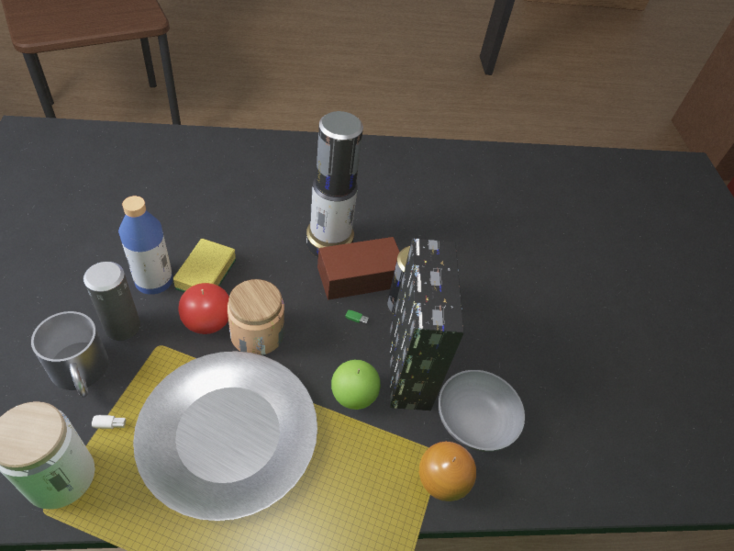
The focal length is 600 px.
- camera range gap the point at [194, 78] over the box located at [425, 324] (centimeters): 169.8
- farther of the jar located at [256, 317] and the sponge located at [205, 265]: sponge
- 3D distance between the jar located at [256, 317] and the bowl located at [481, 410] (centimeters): 36.7
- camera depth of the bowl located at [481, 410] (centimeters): 90.6
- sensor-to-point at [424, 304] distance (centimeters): 75.6
